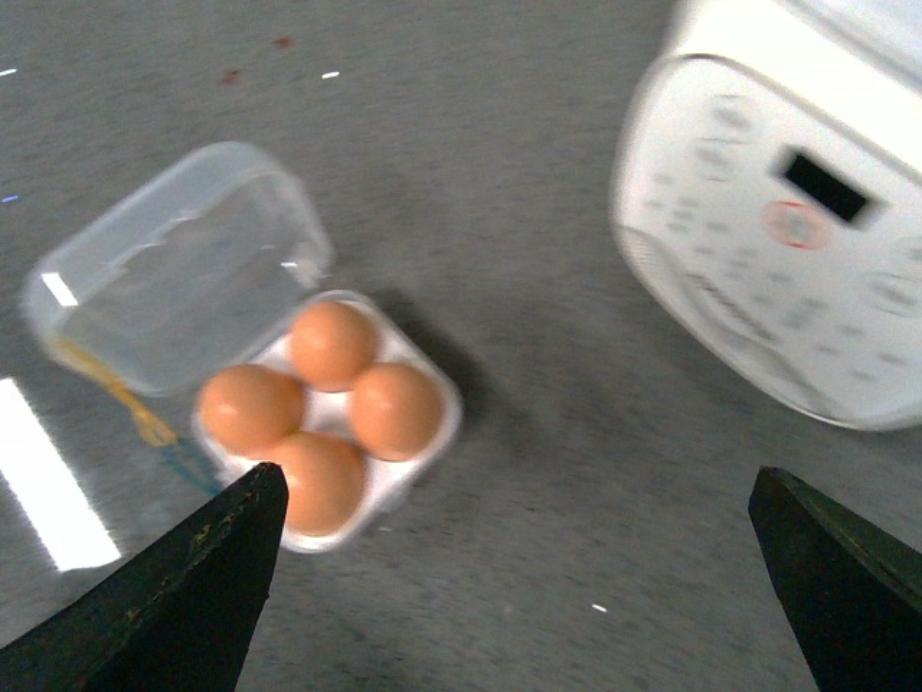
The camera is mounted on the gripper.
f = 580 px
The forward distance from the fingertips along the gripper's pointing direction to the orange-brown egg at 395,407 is 4.5 in.
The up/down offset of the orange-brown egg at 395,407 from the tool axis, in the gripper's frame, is 2.6 in down.
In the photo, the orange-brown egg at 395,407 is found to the left of the gripper.
